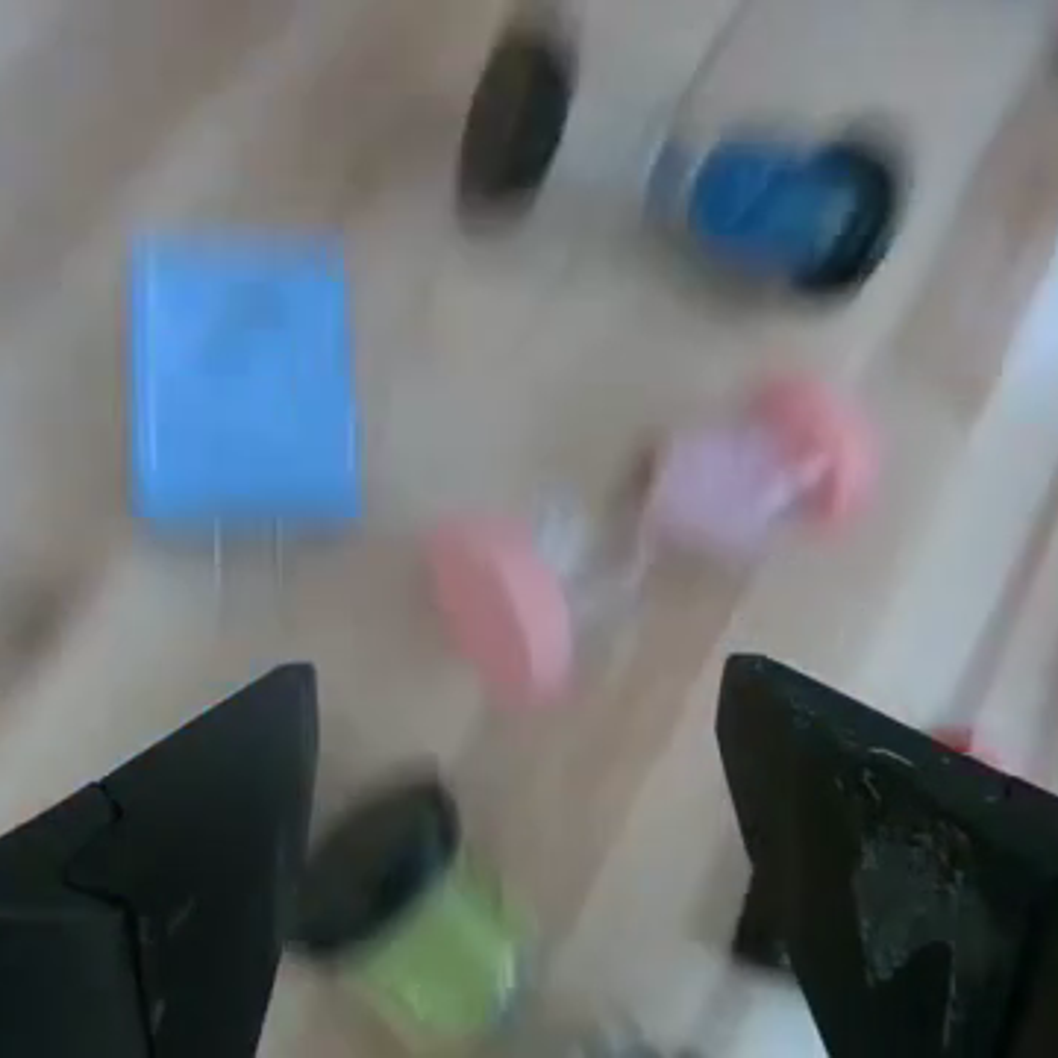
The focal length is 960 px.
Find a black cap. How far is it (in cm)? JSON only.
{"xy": [383, 856], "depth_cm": 18.4}
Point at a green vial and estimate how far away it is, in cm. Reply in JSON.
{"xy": [409, 924], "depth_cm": 17.7}
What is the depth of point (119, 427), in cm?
20.6
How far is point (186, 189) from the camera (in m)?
0.22
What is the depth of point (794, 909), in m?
0.09
